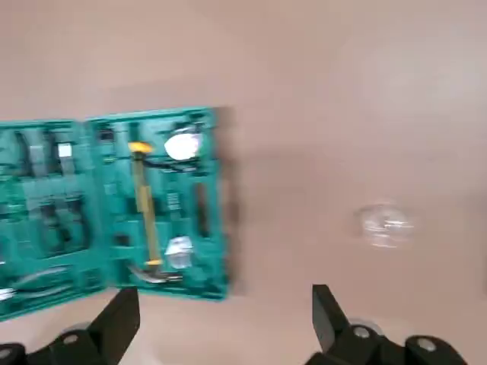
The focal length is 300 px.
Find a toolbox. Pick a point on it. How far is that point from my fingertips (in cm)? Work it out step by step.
Where the fingertips would meet: at (228, 287), depth ~ 15.6 cm
Toolbox: at (110, 204), depth ~ 55.9 cm
Ahead = object depth - fingertip depth = 55.9 - 15.6 = 40.3 cm
Right of the fingertips ~ -24.6 cm
Down from the fingertips ~ -1.4 cm
Distance = sqrt(ahead**2 + right**2 + down**2) = sqrt(40.3**2 + (-24.6)**2 + (-1.4)**2) = 47.2 cm
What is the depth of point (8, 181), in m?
0.492
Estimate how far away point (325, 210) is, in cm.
49.5
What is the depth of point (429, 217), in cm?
45.3
